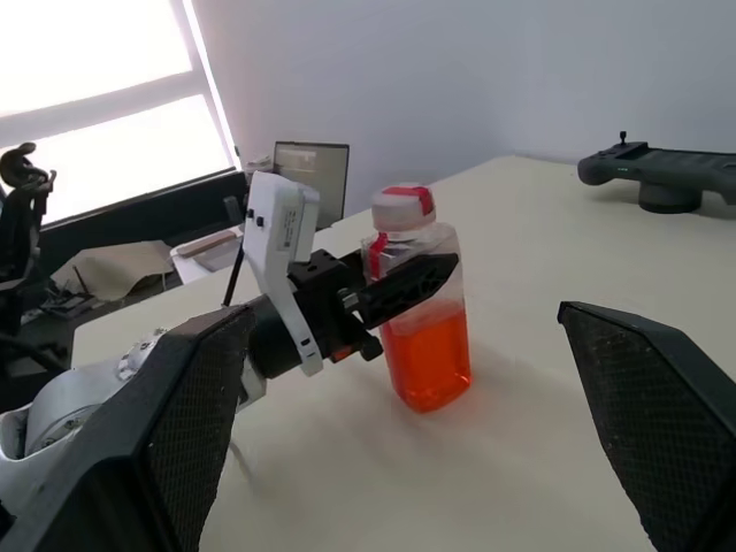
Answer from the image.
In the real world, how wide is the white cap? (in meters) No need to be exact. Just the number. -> 0.04
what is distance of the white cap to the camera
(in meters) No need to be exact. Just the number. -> 0.26
